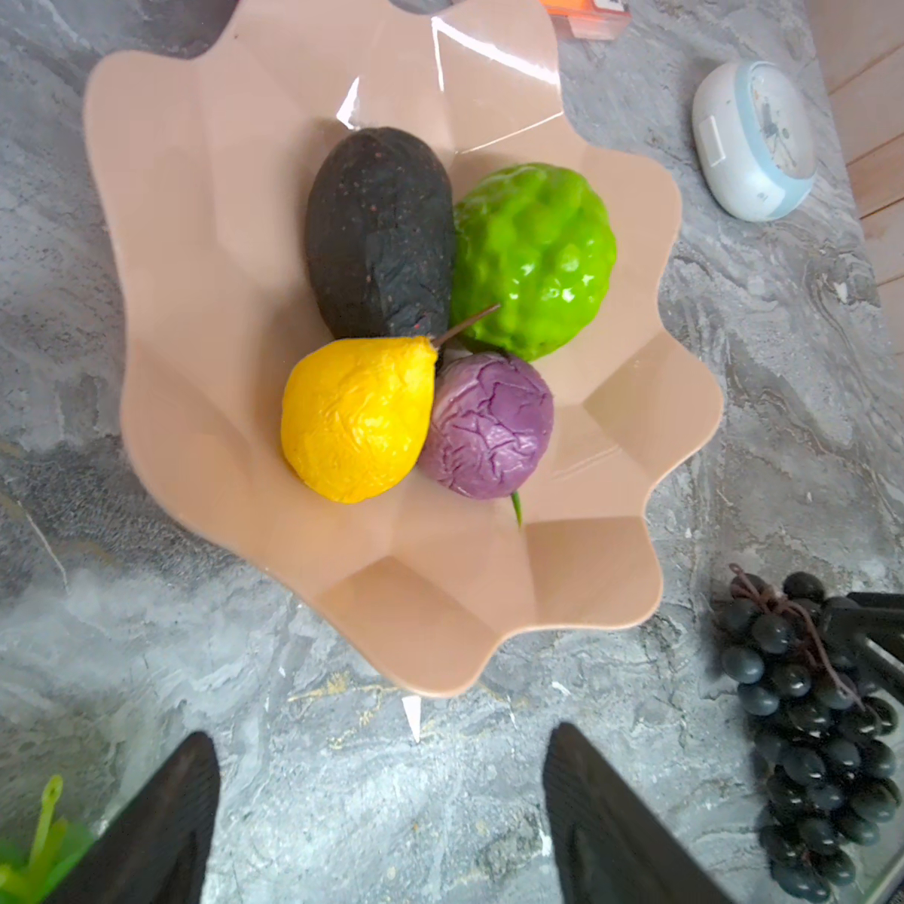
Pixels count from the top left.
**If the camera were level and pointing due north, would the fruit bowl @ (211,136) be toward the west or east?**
west

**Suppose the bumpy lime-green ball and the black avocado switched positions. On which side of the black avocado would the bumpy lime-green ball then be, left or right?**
left

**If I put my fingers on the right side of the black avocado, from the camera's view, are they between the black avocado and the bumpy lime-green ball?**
yes

